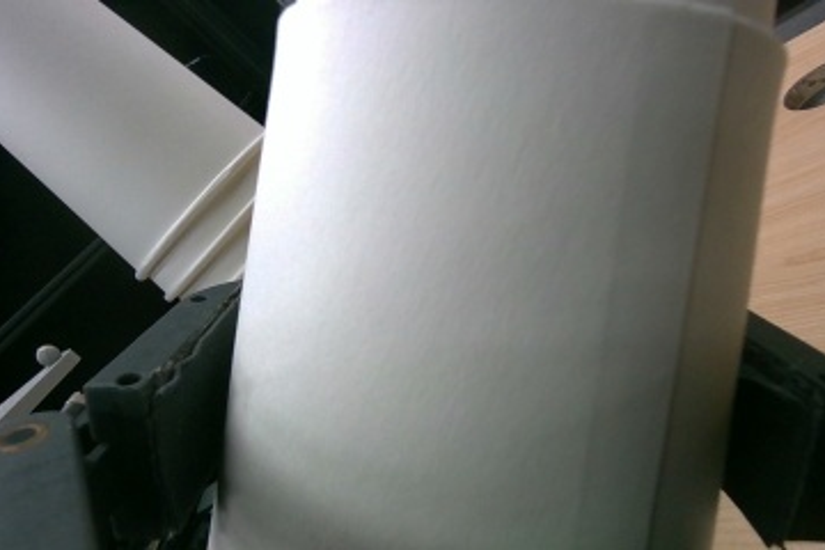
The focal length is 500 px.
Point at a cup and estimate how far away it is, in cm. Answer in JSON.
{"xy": [496, 285], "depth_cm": 5.2}
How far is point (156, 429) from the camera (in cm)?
6.2
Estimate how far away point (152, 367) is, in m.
0.065
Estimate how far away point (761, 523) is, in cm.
7.2
